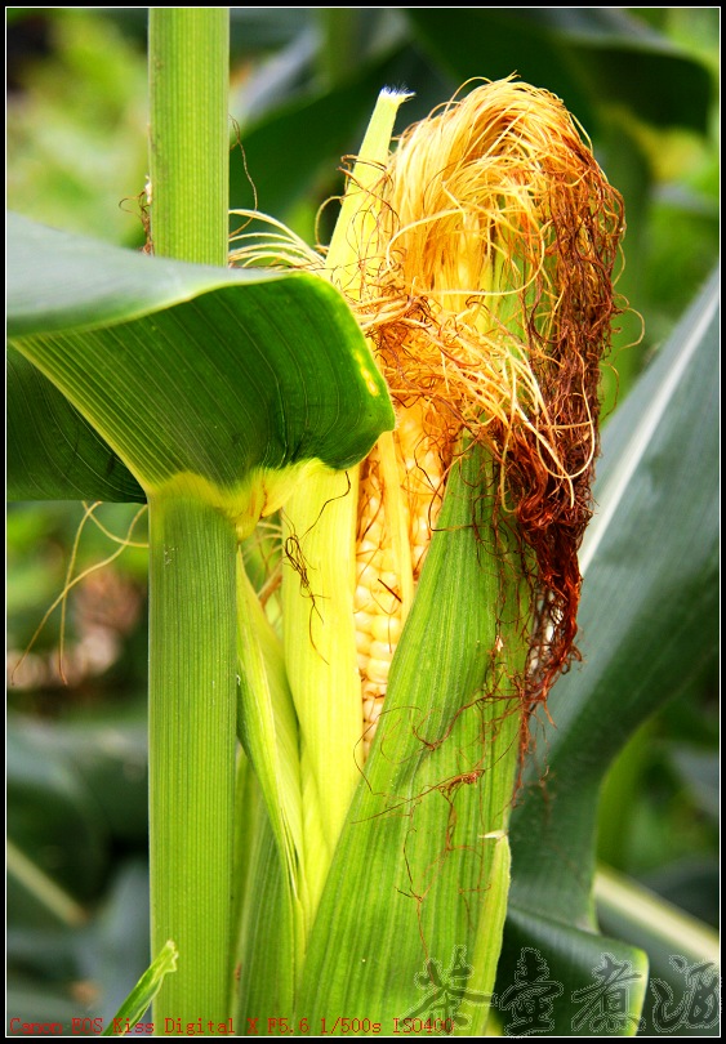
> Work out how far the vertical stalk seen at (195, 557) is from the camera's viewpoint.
37.5cm
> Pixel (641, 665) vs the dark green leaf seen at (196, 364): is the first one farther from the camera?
yes
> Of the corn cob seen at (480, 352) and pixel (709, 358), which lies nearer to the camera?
the corn cob seen at (480, 352)
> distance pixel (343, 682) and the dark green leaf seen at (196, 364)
10.4cm
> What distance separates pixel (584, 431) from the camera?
40.0cm
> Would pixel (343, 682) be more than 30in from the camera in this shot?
no
